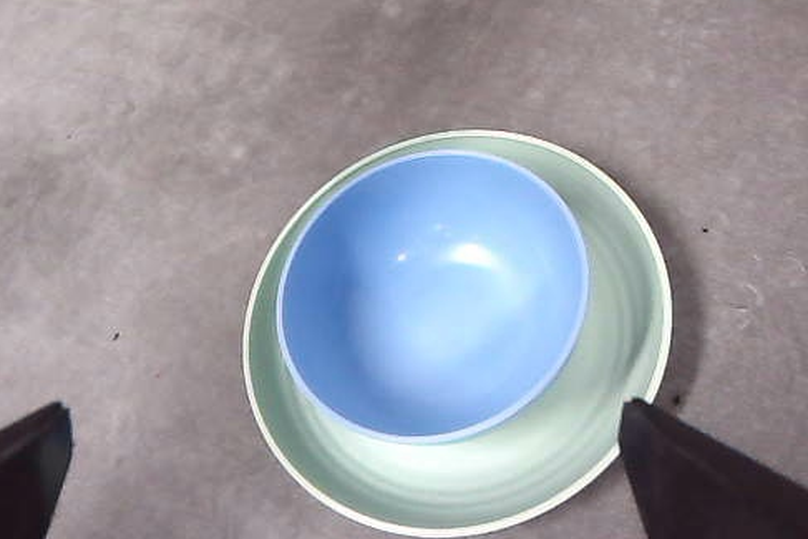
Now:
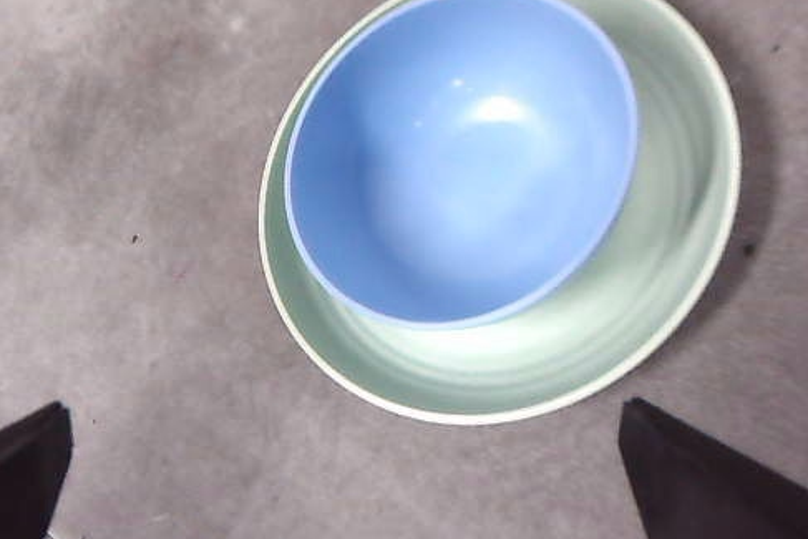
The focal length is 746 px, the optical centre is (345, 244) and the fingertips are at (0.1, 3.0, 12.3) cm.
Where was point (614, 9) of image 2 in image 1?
[573, 182]
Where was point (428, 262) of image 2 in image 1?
[397, 381]
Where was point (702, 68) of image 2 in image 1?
[643, 239]
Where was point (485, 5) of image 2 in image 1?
[467, 168]
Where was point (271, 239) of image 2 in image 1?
[255, 345]
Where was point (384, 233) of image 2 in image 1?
[359, 349]
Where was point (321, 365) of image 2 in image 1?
[289, 470]
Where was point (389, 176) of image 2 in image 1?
[370, 299]
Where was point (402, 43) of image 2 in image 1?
[393, 188]
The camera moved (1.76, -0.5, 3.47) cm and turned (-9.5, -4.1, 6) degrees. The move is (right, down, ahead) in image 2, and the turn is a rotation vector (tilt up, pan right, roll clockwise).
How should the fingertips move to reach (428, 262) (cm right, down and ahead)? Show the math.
Same point in image 1: (397, 381)
Lens distortion: small
Corrected for the turn = (397, 381) rotated by (9.5, 4.1, -6) degrees = (457, 248)
Shift in x = 457 − 428 = 29 px
Pixels from centre = 457 − 345 = 112 px
Depth = (focal length × move right − pixels from centre × move ahead) / shift = (746 × 1.76 − 112 × 3.47) / 29 = (1312.96 − 388.64) / 29 = 924.32 / 29 = 31.9 cm
Right of the camera = (x − centre x) × depth / focal length = (428 − 345) × 31.9 / 746 = 3.5 cm
Down from the camera = (y − centre y) × depth / focal length = (262 − 244) × 31.9 / 746 = 0.8 cm
From the fingertips = (right, down, depth) − fingertips = (3.5, 0.8, 31.9) − (0.1, 3.0, 12.3) = (3.4, -2.2, 19.6) cm
Between the fingers? no
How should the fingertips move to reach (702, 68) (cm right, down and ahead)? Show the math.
Same point in image 1: (643, 239)
Lens distortion: small
Corrected for the turn = (643, 239) rotated by (9.5, 4.1, -6) degrees = (704, 76)
Shift in y = 76 − 68 = 8 px, too small to triangulate
Estimated depth ≈ 27.9 cm
Right of the camera = (x − centre x) × depth / focal length = (702 − 345) × 27.9 / 746 = 13.4 cm
Down from the camera = (y − centre y) × depth / focal length = (68 − 244) × 27.9 / 746 = -6.6 cm
From the fingertips = (right, down, depth) − fingertips = (13.4, -6.6, 27.9) − (0.1, 3.0, 12.3) = (13.3, -9.6, 15.6) cm
Between the fingers? no
